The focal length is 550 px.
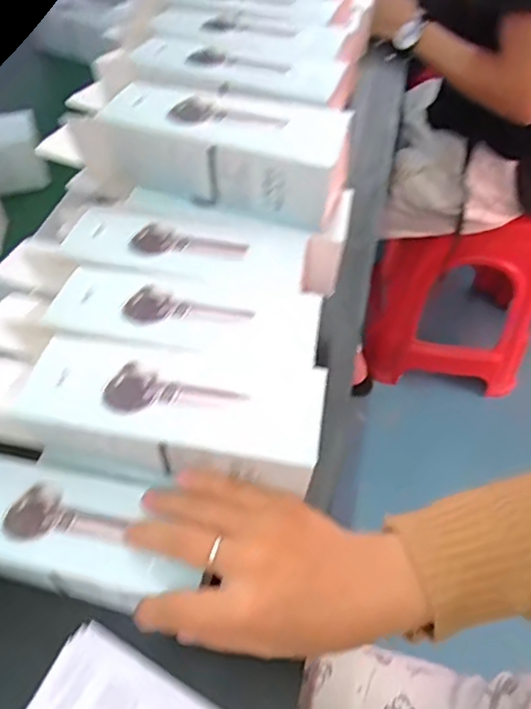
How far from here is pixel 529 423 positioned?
1.471m

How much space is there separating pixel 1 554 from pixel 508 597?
274 mm

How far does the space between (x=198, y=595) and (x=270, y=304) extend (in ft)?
0.559

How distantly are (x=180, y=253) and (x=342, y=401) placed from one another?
3.245 feet

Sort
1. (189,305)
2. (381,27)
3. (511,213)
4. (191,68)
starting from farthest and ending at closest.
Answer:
(511,213)
(381,27)
(191,68)
(189,305)

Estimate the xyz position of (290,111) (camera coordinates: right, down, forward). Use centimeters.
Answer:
(1.6, -16.0, 36.6)

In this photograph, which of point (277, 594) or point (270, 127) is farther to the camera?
point (270, 127)

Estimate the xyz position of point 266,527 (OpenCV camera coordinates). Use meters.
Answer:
(0.001, 0.090, 0.289)

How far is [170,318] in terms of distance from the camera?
33.5 cm

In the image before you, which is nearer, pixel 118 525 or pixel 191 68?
pixel 118 525

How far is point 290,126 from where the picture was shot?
1.175ft

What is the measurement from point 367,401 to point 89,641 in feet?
3.463

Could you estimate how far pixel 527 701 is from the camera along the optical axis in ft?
1.444

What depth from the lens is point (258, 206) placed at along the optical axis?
391 mm

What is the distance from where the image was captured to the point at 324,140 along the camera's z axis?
1.171 feet

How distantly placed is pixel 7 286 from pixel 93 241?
9.4 centimetres

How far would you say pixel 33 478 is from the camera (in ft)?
1.104

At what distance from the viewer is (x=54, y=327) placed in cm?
32.9

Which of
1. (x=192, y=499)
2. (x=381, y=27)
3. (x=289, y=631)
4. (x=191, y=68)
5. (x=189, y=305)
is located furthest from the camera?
(x=381, y=27)

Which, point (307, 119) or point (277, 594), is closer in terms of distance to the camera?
point (277, 594)

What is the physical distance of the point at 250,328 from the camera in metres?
0.334

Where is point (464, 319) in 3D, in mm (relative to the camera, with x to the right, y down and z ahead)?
(522, -91, 1451)

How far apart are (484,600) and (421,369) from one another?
3.452 ft
